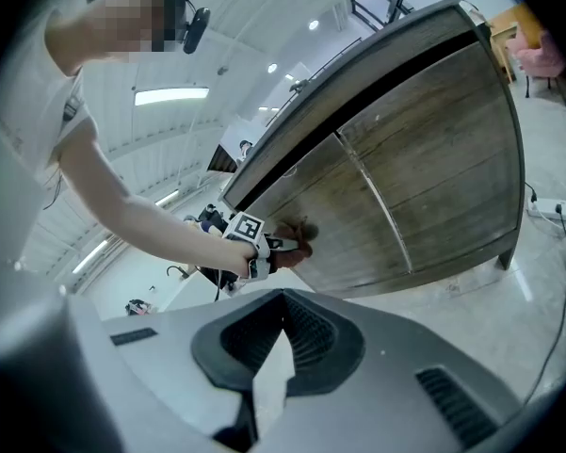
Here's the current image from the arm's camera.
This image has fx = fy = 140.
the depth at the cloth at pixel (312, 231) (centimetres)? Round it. 39 centimetres
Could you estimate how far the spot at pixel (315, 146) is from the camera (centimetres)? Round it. 26 centimetres
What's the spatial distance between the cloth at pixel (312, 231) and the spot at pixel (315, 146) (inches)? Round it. 9 inches
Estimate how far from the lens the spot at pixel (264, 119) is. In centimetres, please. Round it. 339 centimetres
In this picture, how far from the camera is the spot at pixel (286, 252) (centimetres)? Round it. 38 centimetres
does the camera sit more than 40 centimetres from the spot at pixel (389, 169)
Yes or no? No
